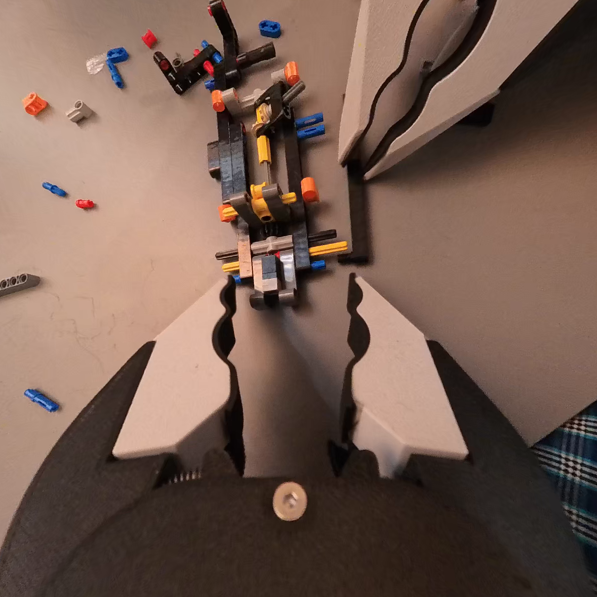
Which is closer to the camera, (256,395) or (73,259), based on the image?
(256,395)

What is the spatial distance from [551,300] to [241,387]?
162 millimetres

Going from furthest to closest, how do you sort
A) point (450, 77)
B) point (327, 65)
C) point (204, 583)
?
point (327, 65) > point (450, 77) > point (204, 583)

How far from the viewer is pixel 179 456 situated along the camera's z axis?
0.197 feet

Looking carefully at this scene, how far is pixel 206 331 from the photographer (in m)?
0.094

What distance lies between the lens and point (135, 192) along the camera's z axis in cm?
19.0

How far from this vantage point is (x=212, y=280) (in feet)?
0.557

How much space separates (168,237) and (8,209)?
0.139 meters

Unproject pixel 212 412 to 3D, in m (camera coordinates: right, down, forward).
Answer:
(-0.021, 0.028, 0.067)

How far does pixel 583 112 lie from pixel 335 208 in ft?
0.435

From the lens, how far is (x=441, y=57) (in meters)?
0.169

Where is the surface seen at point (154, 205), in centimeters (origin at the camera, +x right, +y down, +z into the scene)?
(-9.7, -6.1, 18.6)

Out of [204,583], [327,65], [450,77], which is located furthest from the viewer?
[327,65]

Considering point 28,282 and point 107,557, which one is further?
point 28,282

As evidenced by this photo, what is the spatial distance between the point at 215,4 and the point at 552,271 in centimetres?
24.1

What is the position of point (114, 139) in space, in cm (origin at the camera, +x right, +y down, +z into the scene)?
(-13.3, -11.4, 20.1)

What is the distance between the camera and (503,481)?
5.5 centimetres

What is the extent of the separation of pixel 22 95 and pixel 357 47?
0.902 ft

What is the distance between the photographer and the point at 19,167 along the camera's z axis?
21.2 centimetres

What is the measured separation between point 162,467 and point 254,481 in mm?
21

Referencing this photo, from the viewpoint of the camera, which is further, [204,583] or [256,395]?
[256,395]

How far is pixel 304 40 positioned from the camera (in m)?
0.188

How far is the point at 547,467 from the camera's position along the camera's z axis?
12.6cm
